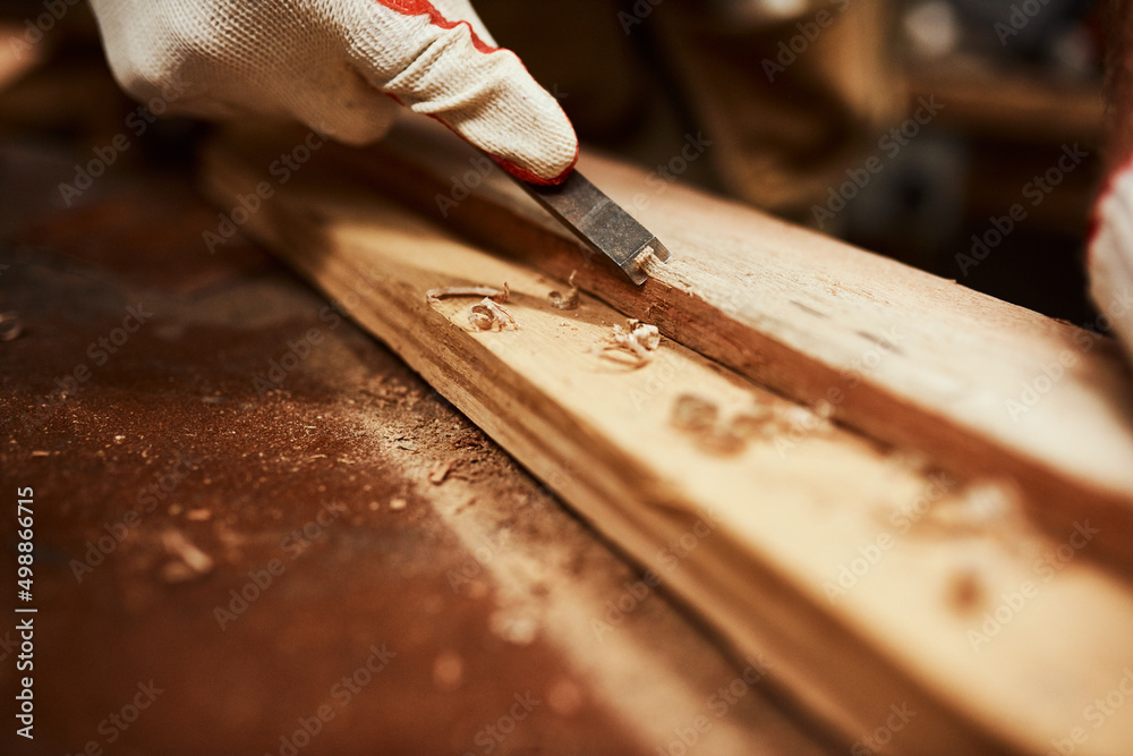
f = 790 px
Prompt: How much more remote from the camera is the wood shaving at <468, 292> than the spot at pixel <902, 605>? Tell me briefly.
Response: The wood shaving at <468, 292> is farther by 3.9 inches.

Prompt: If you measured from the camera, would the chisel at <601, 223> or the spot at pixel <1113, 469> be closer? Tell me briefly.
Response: Pretty sure it's the spot at pixel <1113, 469>.

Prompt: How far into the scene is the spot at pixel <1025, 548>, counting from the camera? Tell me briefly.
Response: That's 7.2 inches.

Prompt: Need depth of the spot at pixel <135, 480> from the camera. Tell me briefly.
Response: Looks like 8.8 inches.

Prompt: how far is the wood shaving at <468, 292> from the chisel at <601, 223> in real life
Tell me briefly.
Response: Looks like 2.0 inches.

